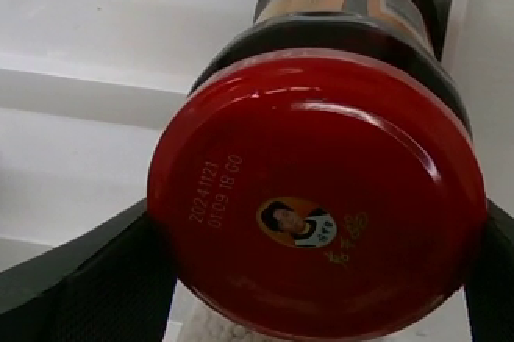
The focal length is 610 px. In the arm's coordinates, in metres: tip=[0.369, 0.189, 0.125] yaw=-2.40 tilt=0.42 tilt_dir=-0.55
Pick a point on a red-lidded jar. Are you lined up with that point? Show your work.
Red-lidded jar: at (317, 192)
Where the gripper would land: (321, 200)
Error right in the picture ≈ 0.003 m
Error up in the picture ≈ 0.020 m
Picture right, in the arm's axes = (cos(yaw), sin(yaw)) = (cos(-2.40), sin(-2.40)) = (-0.737, -0.675)
Picture up, in the arm's axes = (-sin(yaw), cos(yaw)) = (0.675, -0.737)
Move = error right · picture right + error up · picture up = 0.003 · (-0.737, -0.675) + 0.020 · (0.675, -0.737) = (0.011, -0.017) m
Target = tip + move = (0.369, 0.189) + (0.011, -0.017) = (0.380, 0.172) m
Length of the move = √(0.011² + (-0.017)²) = 0.02025 m
Lined up (within 0.02 m)? 0.02025 ≥ 0.02, so no
